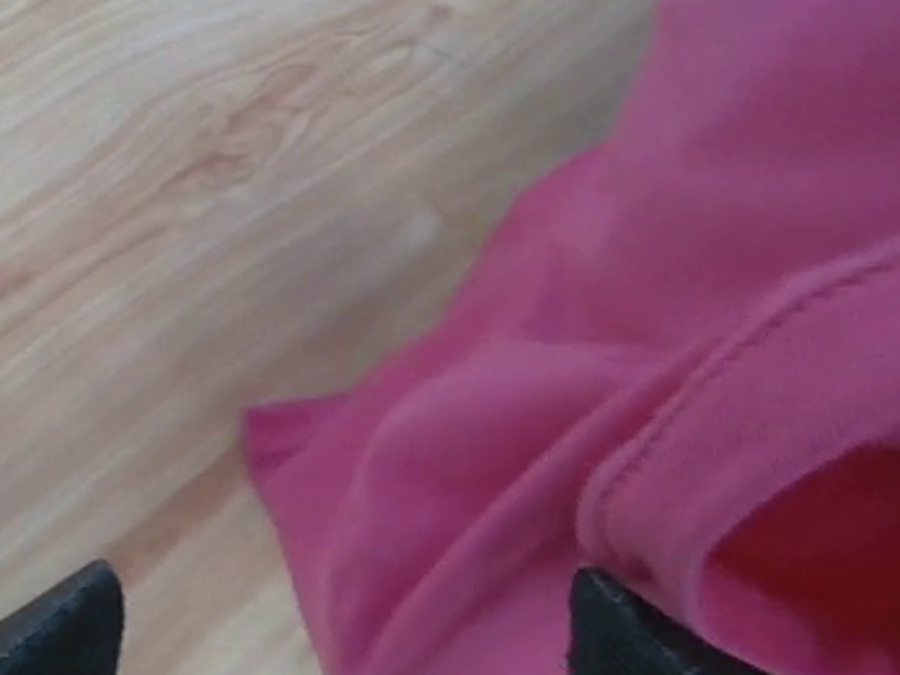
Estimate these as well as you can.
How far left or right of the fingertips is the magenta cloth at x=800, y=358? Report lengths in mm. right by 53
